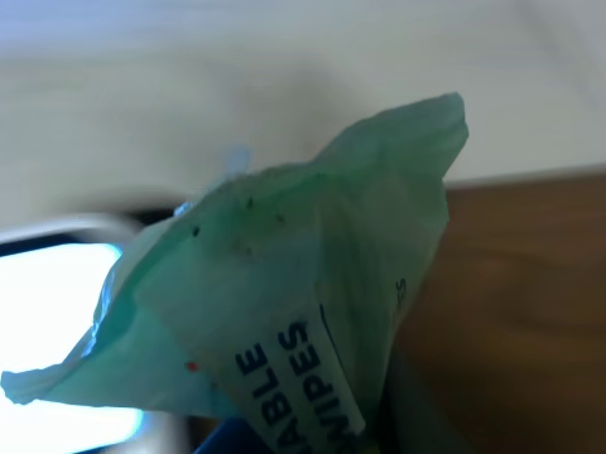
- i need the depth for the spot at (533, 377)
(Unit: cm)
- 21.3 cm
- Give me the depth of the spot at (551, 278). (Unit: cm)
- 24.2 cm
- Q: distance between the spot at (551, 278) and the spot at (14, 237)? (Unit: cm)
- 27.9 cm
